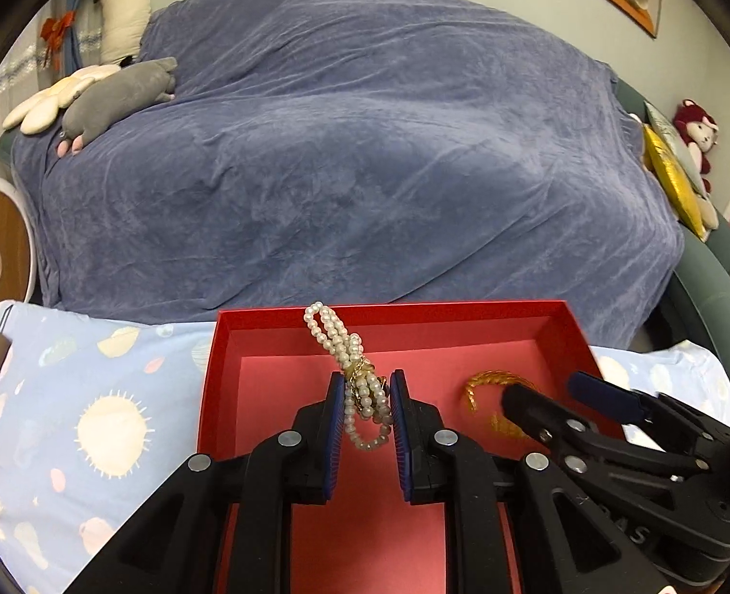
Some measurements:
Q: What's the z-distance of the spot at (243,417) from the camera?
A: Approximately 16.2 centimetres
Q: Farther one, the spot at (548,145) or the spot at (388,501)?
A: The spot at (548,145)
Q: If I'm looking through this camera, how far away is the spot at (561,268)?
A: Approximately 61.1 centimetres
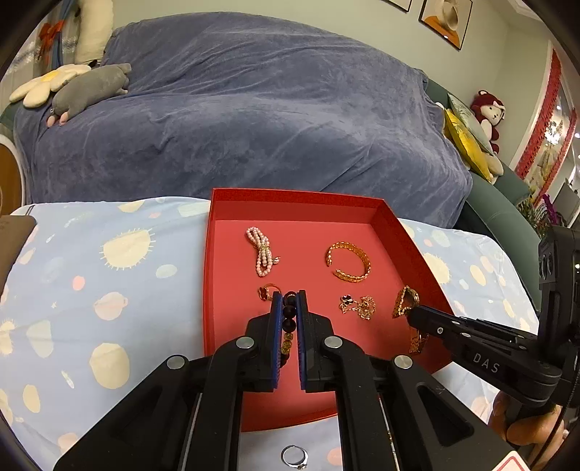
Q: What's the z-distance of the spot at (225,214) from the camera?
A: Approximately 27.4 centimetres
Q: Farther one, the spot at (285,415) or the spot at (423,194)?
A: The spot at (423,194)
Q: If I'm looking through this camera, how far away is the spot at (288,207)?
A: Approximately 28.8 centimetres
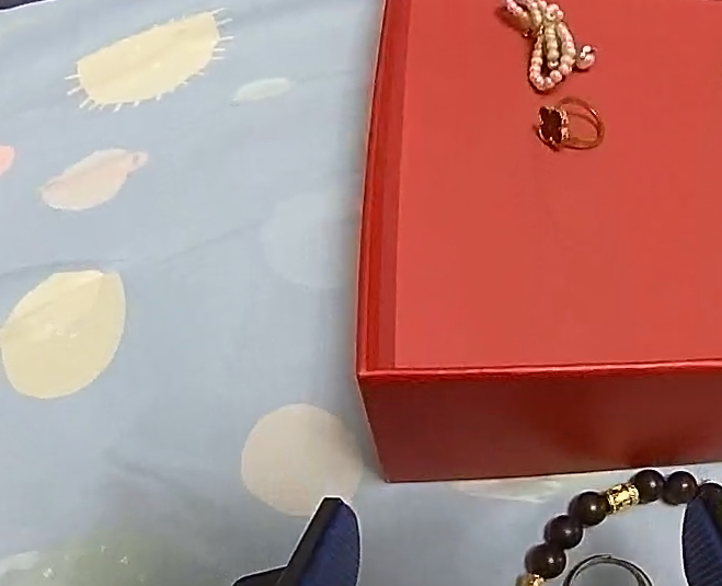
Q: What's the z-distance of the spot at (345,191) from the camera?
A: Approximately 21.3 centimetres
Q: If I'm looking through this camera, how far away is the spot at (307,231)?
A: Approximately 20.4 centimetres
